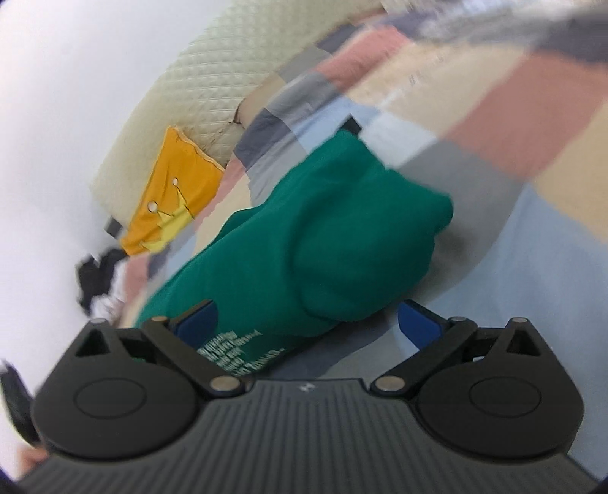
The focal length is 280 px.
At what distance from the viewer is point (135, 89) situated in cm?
92.8

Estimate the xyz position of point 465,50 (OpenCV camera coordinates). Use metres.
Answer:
(0.304, -0.351, 0.390)

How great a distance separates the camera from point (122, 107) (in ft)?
3.146

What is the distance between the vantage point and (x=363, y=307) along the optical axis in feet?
0.605

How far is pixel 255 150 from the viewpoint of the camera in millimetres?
737

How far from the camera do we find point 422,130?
34.7 centimetres

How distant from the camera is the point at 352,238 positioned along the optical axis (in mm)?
185

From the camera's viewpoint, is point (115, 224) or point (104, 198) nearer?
point (104, 198)

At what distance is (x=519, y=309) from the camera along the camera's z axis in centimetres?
13.4

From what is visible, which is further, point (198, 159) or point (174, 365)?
point (198, 159)

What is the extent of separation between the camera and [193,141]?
1019 millimetres

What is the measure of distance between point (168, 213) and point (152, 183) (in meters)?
0.153

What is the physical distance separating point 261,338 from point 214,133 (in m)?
0.991

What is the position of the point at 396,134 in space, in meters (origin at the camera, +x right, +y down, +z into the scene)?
(0.133, -0.147, 0.386)

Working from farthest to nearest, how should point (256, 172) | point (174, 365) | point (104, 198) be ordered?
point (104, 198)
point (256, 172)
point (174, 365)

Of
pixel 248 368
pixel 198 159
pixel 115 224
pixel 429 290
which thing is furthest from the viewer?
pixel 115 224

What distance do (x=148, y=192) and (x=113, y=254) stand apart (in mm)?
596

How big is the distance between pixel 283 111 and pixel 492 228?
641mm

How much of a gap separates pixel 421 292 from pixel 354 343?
0.221 feet

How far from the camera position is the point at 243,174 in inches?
29.19

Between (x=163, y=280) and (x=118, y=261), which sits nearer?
(x=163, y=280)

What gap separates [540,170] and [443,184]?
0.348ft

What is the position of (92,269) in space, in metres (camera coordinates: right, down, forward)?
(-1.191, 0.209, 1.194)
